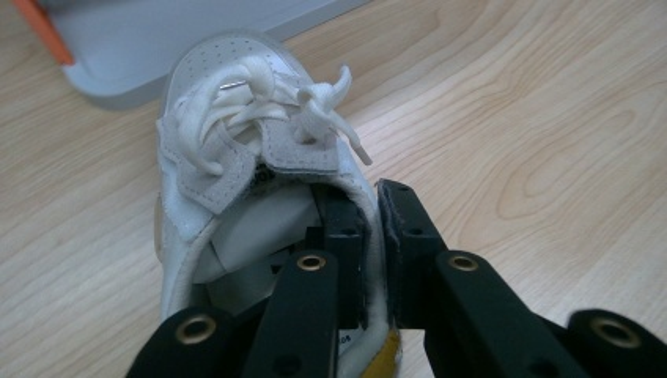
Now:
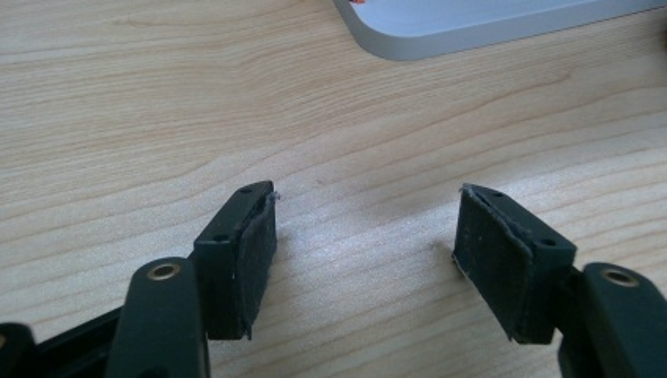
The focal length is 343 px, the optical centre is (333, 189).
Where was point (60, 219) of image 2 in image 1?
out of view
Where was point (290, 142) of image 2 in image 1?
[27, 214]
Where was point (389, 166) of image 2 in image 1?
[117, 212]
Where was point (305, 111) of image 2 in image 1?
[39, 180]
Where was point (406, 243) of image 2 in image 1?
[131, 272]
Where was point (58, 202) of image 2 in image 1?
out of view
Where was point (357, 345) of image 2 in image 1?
[96, 359]
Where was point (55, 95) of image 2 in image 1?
out of view
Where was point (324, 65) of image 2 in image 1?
[54, 129]
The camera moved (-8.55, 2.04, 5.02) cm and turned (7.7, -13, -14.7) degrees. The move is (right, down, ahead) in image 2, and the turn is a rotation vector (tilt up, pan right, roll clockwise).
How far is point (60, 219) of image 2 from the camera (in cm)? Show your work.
Same point in image 1: out of view, so can't triangulate
Depth ≈ 11.2 cm
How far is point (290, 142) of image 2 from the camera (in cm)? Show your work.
Same point in image 1: (27, 214)
Lens distortion: small
With the camera's turn undone = (27, 214) rotated by (-7.7, 13, 14.7) degrees = (141, 195)
Parallax in x = 141 - 290 = -149 px
Pixels from centre = 141 - 333 = -192 px
Depth = (focal length × move right - pixels from centre × move ahead) / parallax = (343 × (-8.55) - (-192) × 5.02) / (-149) = (-2932.65 - (-963.84)) / (-149) = -1968.81 / (-149) = 13.2 cm
